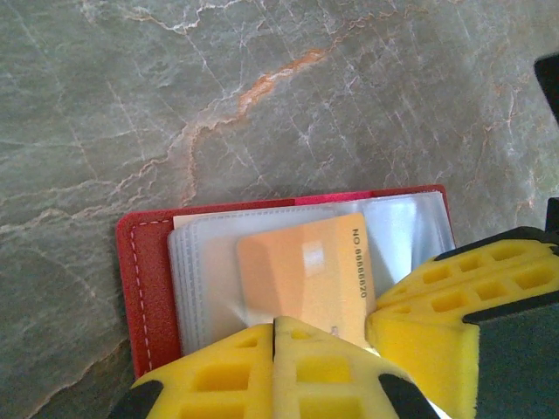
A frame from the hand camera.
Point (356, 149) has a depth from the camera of 15.0 centimeters.
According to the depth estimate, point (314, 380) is 7.0 centimeters from the camera.
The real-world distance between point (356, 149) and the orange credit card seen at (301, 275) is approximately 7.0 centimeters.
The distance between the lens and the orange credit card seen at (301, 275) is 10.5 centimeters.
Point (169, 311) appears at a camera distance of 9.1 centimeters.
